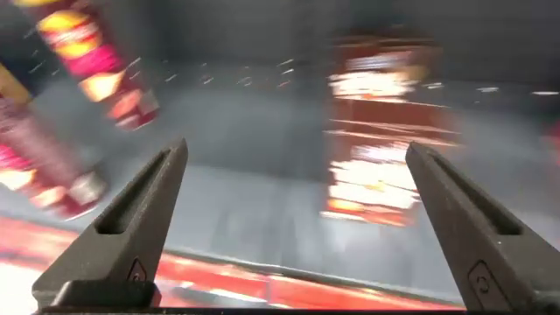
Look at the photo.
How far back from the lens is pixel (171, 40)? Answer in centimeters.
Answer:
47.5
How long would a straight line from pixel (260, 234) to pixel (294, 282) be? Answer in centimeters.
Answer:
6.5
What's the camera's distance to pixel (243, 17)? Answer in centimeters.
Answer:
41.0
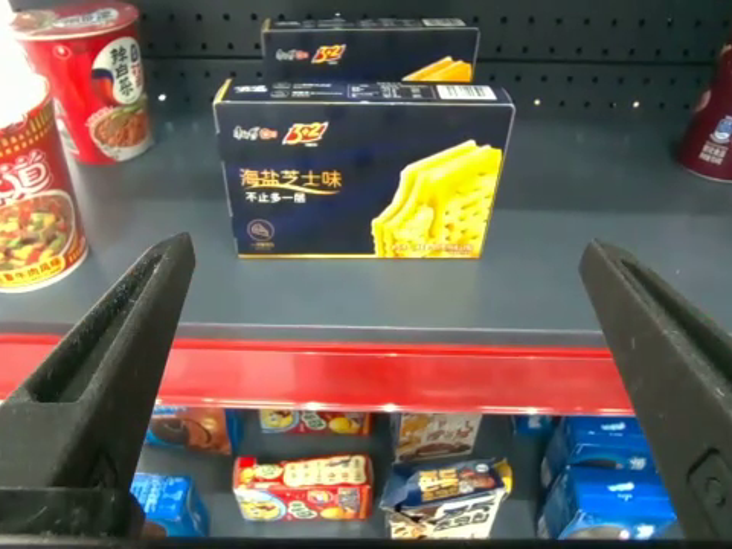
How far back from the lens is pixel (462, 90)? Answer in centimeters.
Answer:
27.6
How long would a straight line from pixel (473, 363) to pixel (28, 449) be? Answer in centimeters.
Answer:
23.5
What's the camera's distance to pixel (54, 281)? Answer in centimeters.
Answer:
29.6
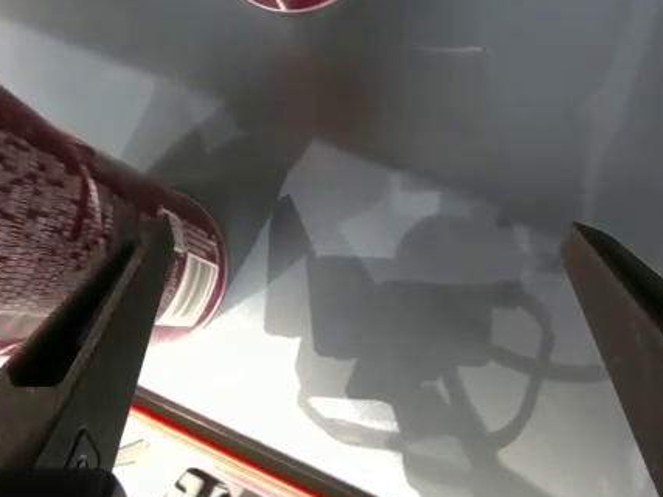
How far back from the lens is pixel (317, 180)? Answer in centimeters.
Answer:
20.9
How long would a straight line from pixel (561, 494) to pixel (502, 143) be? Answer in centimeters.
Answer:
13.0
What's the camera's distance to pixel (432, 233)? Answer in centimeters.
Answer:
19.9
